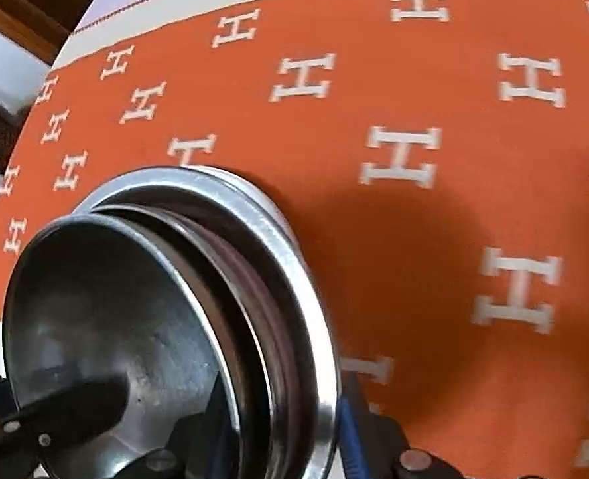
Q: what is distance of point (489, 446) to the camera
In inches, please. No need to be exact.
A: around 7 in
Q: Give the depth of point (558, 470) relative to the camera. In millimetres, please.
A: around 161 mm
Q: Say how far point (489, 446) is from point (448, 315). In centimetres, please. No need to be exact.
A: around 8 cm
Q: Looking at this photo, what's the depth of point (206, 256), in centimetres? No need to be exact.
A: around 11 cm
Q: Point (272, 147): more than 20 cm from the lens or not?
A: yes
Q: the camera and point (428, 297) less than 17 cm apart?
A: no
